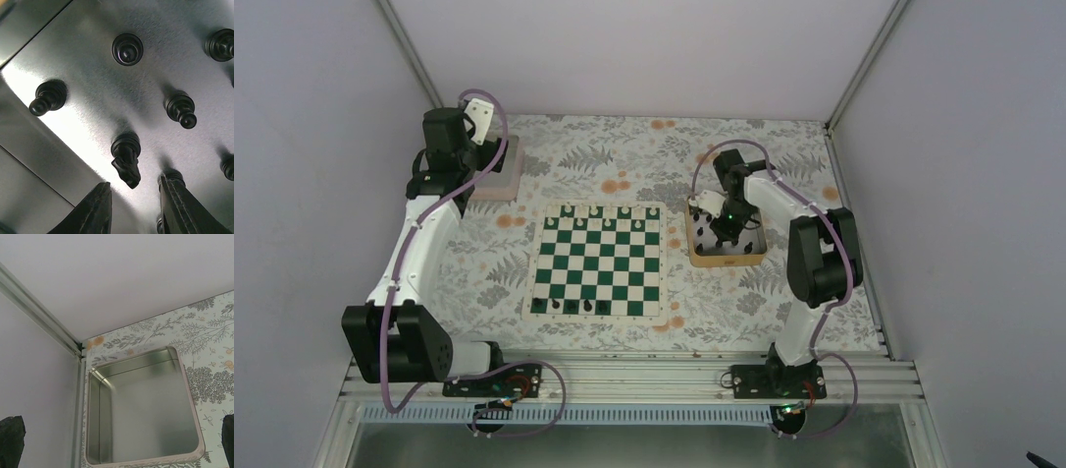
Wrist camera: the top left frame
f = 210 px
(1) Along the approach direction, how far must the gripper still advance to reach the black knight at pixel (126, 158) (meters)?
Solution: 0.02 meters.
